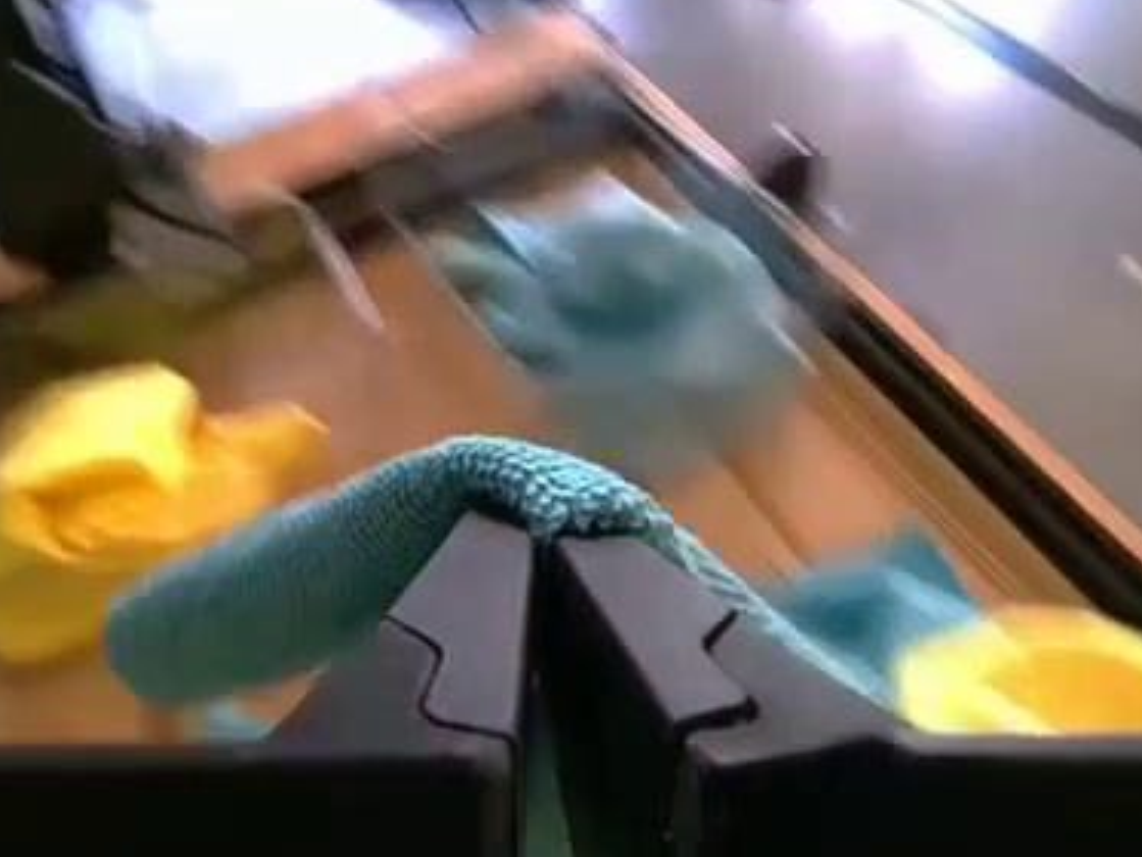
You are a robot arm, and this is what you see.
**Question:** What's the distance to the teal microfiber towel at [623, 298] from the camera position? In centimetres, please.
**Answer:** 51.9 centimetres

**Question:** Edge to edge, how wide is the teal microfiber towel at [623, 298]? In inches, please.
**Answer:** 4.9 inches

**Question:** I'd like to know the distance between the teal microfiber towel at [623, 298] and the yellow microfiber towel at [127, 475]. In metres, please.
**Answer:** 0.262 metres

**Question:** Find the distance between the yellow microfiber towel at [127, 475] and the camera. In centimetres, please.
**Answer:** 46.7 centimetres

